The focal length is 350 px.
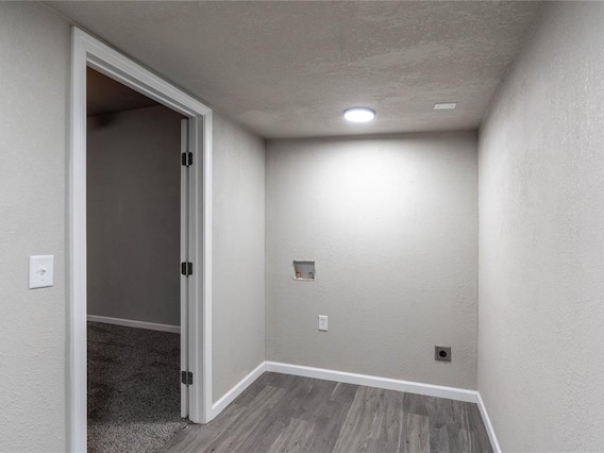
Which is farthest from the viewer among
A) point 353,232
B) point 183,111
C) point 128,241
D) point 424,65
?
point 128,241

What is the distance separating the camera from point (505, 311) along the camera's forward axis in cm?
180

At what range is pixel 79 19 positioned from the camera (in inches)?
55.6

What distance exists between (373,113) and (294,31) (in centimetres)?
109

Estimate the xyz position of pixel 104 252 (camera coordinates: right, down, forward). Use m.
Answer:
(-2.42, 0.32, 4.44)

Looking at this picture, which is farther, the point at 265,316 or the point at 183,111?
the point at 265,316

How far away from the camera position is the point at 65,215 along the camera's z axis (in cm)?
143

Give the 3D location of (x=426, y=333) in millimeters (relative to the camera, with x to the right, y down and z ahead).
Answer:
(996, 849, 2786)

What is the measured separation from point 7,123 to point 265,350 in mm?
2557

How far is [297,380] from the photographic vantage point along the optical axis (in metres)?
3.02

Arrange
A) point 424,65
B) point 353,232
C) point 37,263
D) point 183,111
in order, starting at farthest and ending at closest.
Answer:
1. point 353,232
2. point 183,111
3. point 424,65
4. point 37,263

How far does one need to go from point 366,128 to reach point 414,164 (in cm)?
49

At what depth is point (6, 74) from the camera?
4.04 ft

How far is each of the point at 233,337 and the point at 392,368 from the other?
4.30 ft

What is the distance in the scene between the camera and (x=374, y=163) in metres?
2.92

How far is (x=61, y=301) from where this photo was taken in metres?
1.41

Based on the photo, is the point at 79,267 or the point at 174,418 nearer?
the point at 79,267

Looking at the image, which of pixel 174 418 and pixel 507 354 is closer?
pixel 507 354

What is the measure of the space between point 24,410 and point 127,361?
2.24m

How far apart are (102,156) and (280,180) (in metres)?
2.60

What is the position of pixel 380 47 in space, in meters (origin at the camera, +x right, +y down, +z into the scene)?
(0.34, -0.78, 1.54)

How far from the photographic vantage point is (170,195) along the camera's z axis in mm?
4113

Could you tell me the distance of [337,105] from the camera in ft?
7.45
